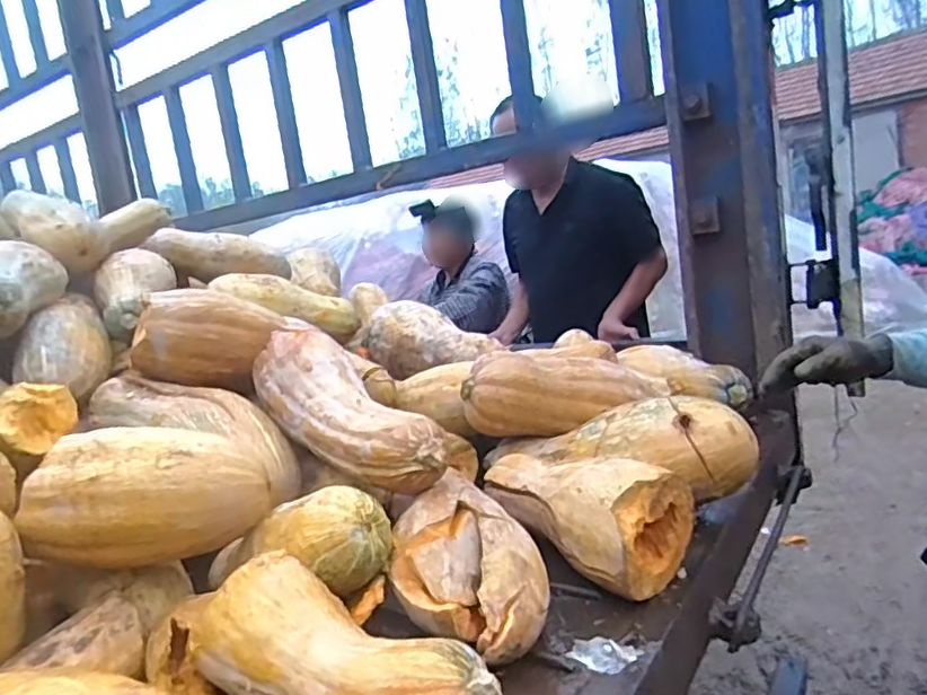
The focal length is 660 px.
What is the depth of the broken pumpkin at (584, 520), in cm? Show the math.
Endpoints: (498, 459), (675, 576)
Real size ≈ 23.8 cm
Apparent size = √((675 - 498)² + (576 - 459)²) = 212 px
Distance from the camera = focal length · real size / apparent size = 660 · 23.8 / 212 = 74.1 cm
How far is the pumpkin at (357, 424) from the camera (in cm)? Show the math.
Endpoints: (264, 349), (432, 486)
Real size ≈ 26.0 cm
Apparent size = √((432 - 264)² + (486 - 349)²) = 217 px
Distance from the camera = focal length · real size / apparent size = 660 · 26.0 / 217 = 79.1 cm
